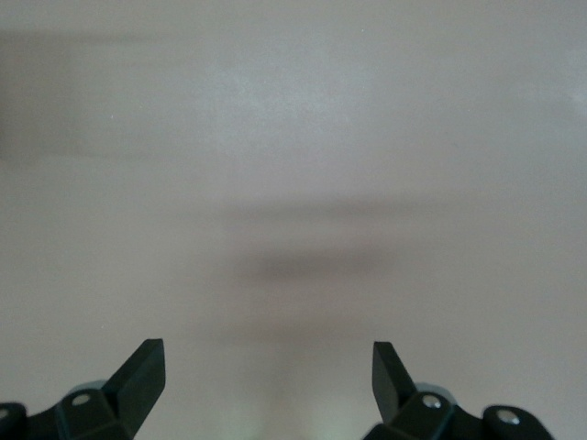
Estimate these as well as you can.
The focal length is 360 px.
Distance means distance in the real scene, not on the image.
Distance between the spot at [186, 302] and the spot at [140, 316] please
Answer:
Approximately 8.6 centimetres
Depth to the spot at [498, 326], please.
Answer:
Approximately 61.0 centimetres
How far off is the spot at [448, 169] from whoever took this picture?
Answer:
Approximately 55.5 centimetres
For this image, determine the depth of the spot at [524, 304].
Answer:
Approximately 60.1 centimetres
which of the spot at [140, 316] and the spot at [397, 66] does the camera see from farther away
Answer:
The spot at [140, 316]
